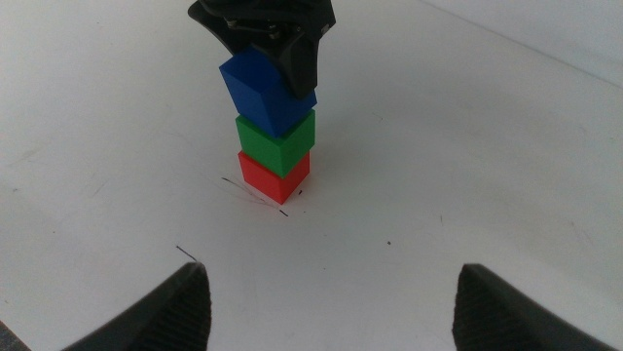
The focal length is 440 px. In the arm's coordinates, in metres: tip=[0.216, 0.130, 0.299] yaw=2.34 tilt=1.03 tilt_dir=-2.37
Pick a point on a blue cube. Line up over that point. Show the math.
Blue cube: pixel (267, 103)
Where the gripper would land: below the picture
Gap right in the picture ≈ -0.039 m
Gap up in the picture ≈ 0.195 m
Picture right, in the arm's axes = (cos(yaw), sin(yaw)) = (cos(2.34), sin(2.34)) = (-0.696, 0.718)
Picture up, in the arm's axes = (-sin(yaw), cos(yaw)) = (-0.718, -0.696)
Move = gap right × picture right + gap up × picture up = -0.039 × (-0.696, 0.718) + 0.195 × (-0.718, -0.696) = (-0.113, -0.164) m
New position = tip + move = (0.216, 0.130) + (-0.113, -0.164) = (0.103, -0.034) m
Length of the move = √((-0.113)² + (-0.164)²) = 0.199 m
Already lined up (within 0.02 m)? 0.199 ≥ 0.02, so no
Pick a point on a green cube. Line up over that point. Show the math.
Green cube: pixel (277, 152)
Where the gripper would land: below the picture
Gap right in the picture ≈ -0.035 m
Gap up in the picture ≈ 0.197 m
Picture right, in the arm's axes = (cos(yaw), sin(yaw)) = (cos(2.34), sin(2.34)) = (-0.696, 0.718)
Picture up, in the arm's axes = (-sin(yaw), cos(yaw)) = (-0.718, -0.696)
Move = gap right × picture right + gap up × picture up = -0.035 × (-0.696, 0.718) + 0.197 × (-0.718, -0.696) = (-0.117, -0.162) m
New position = tip + move = (0.216, 0.130) + (-0.117, -0.162) = (0.099, -0.032) m
Length of the move = √((-0.117)² + (-0.162)²) = 0.200 m
Already lined up (within 0.02 m)? 0.200 ≥ 0.02, so no
